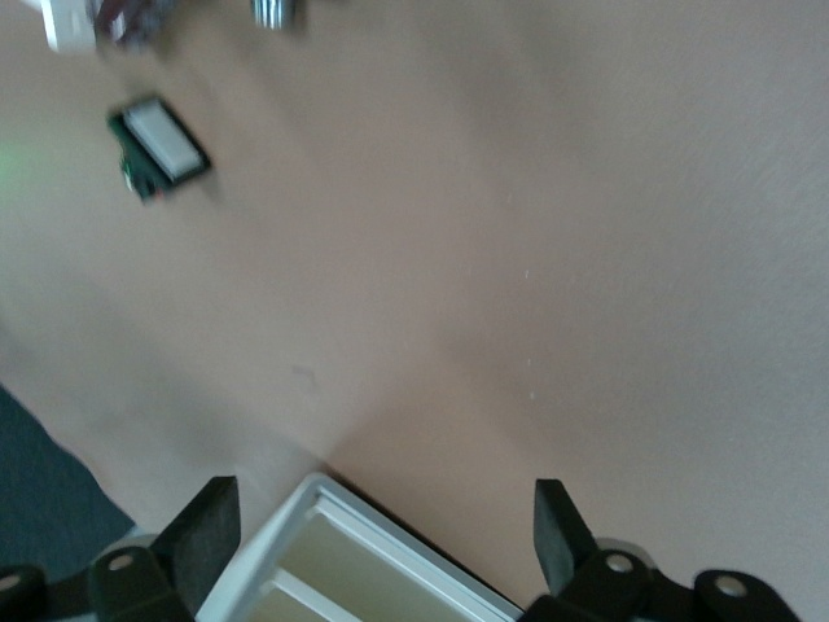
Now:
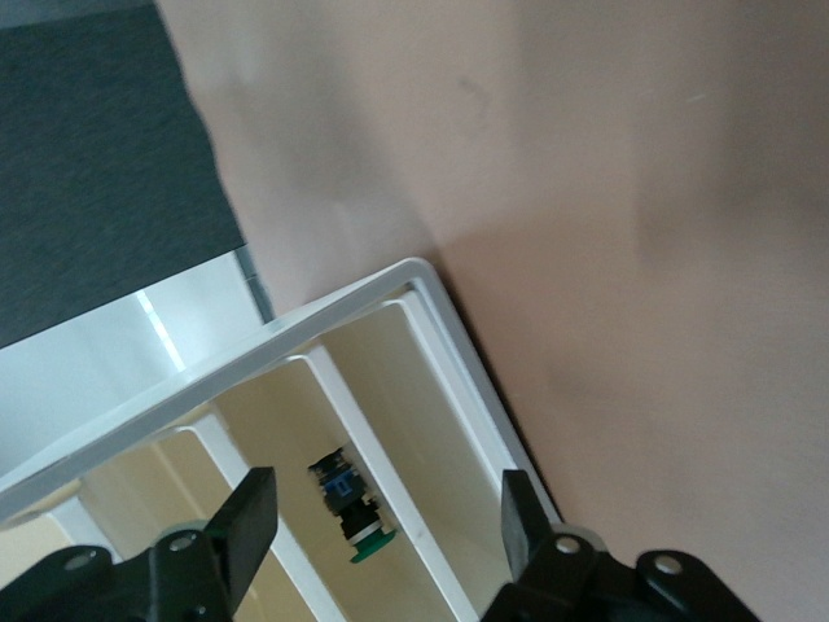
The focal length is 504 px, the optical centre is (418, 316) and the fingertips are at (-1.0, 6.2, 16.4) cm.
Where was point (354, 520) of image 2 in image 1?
out of view
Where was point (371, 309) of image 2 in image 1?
[300, 524]
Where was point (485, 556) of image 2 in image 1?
out of view
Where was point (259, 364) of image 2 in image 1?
[245, 608]
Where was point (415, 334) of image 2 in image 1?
[339, 526]
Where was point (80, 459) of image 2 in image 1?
out of view
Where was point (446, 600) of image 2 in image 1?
out of view
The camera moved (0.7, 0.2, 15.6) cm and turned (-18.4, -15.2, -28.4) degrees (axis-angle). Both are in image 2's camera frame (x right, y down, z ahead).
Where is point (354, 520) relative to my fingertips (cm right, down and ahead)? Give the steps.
Same point in image 1: out of view, so can't triangulate
Depth ~ 37.0 cm
Right of the camera ~ -4.8 cm
Down from the camera ~ 15.1 cm
Offset = (right, down, depth) - fingertips = (-4.8, 15.1, 37.0) - (-1.0, 6.2, 16.4) = (-3.8, 8.9, 20.6) cm
If I closed now, would that point be between the fingertips? no
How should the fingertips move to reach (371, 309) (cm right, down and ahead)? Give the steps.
Same point in image 1: (300, 524)
Lens distortion: small, but the parallax is too slight for a reliable depth
Depth ~ 30.3 cm
Right of the camera = (x - centre x) * depth / focal length = (371 - 418) * 30.3 / 504 = -2.8 cm
Down from the camera = (y - centre y) * depth / focal length = (309 - 316) * 30.3 / 504 = -0.4 cm
Offset = (right, down, depth) - fingertips = (-2.8, -0.4, 30.3) - (-1.0, 6.2, 16.4) = (-1.8, -6.6, 13.9) cm
If I closed now, would that point be between the fingertips? no
